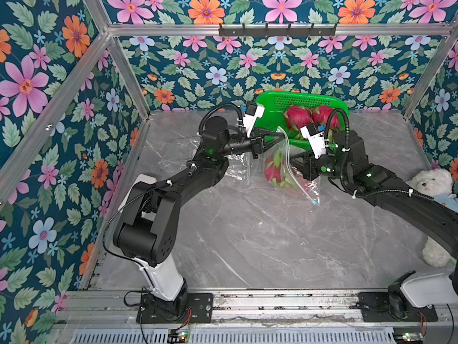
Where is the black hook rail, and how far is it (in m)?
(266, 32), 0.929 m
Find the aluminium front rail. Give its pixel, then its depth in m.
(87, 320), 0.741 m
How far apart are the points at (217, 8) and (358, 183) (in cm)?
69.9
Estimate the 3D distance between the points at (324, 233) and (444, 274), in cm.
38.9
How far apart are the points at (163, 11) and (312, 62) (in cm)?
56.0
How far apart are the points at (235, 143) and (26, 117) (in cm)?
50.5
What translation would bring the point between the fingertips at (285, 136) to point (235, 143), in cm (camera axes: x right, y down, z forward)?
-13.6, 1.9, -3.6
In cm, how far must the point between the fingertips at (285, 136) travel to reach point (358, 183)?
24.3
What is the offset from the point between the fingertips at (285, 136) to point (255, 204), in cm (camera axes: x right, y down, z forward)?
-8.9, 23.4, 17.7
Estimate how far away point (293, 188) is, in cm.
77.3
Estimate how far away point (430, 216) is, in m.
0.49
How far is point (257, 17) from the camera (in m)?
0.93
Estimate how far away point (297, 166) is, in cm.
75.9
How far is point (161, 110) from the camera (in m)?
1.25
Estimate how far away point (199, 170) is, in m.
0.64
